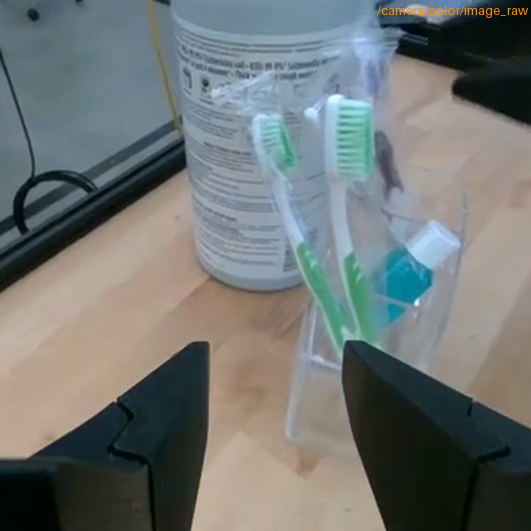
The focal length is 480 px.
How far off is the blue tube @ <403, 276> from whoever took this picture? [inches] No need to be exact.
Roughly 11 inches
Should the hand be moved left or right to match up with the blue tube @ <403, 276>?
Right
